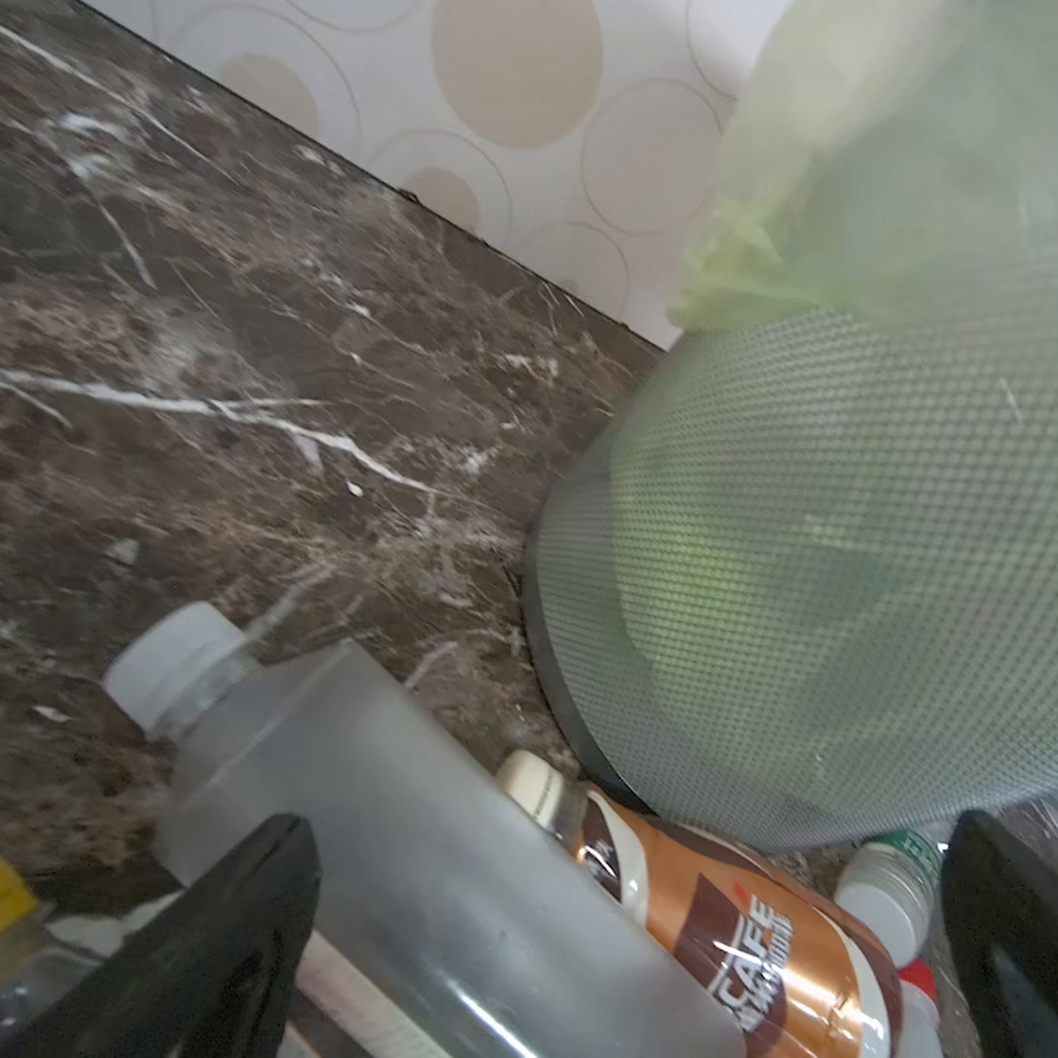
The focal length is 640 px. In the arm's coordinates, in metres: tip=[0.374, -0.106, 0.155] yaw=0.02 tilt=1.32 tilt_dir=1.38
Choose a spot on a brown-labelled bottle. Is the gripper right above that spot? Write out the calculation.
Brown-labelled bottle: at (745, 945)
Going straight down, the gripper lands at: (359, 969)
Gap right in the picture ~ 0.129 m
Gap up in the picture ~ 0.017 m
Picture right, in the arm's axes = (cos(yaw), sin(yaw)) = (cos(0.02), sin(0.02)) = (1.000, 0.020)
Picture up, in the arm's axes = (-sin(yaw), cos(yaw)) = (-0.020, 1.000)
Move = gap right * picture right + gap up * picture up = 0.129 * (1.000, 0.020) + 0.017 * (-0.020, 1.000) = (0.129, 0.020) m
Goal = tip + move = (0.374, -0.106) + (0.129, 0.020) = (0.503, -0.086) m
Distance to move = sqrt(0.129**2 + 0.020**2) = 0.131 m
Lined up (within 0.02 m)? 0.131 >= 0.02, so no
